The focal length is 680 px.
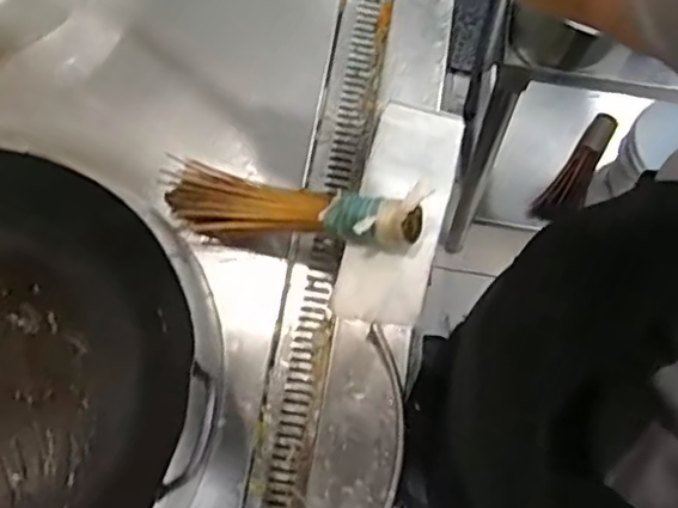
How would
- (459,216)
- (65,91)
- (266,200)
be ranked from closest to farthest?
(266,200) < (65,91) < (459,216)

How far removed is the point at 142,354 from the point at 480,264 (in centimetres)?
92.2

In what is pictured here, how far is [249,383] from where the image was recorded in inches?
30.44

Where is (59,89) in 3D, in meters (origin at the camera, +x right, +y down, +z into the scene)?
(-0.391, -0.232, 0.978)

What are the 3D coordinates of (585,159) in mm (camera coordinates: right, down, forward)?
(469, -180, 1263)

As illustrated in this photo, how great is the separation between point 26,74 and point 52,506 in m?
0.594

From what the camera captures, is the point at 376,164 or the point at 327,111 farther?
the point at 327,111

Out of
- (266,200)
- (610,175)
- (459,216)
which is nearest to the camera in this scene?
(266,200)

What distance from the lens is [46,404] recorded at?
675 mm

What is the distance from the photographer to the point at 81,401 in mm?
666

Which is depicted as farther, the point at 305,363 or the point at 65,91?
the point at 65,91

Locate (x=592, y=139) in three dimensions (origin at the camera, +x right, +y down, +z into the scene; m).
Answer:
(0.484, -0.219, 1.265)

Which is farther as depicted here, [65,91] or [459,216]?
[459,216]

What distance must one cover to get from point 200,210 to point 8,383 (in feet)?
0.837

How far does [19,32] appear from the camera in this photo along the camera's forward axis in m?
0.914

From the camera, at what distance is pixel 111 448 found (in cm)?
63.0

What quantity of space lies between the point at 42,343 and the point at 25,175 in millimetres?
168

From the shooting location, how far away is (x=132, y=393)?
645 millimetres

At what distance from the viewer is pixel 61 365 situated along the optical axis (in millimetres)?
684

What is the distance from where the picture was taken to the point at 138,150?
1.047 meters

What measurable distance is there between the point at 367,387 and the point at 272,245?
0.226 m

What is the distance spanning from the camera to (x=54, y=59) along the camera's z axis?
3.133ft

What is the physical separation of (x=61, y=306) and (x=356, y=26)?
50.5 cm
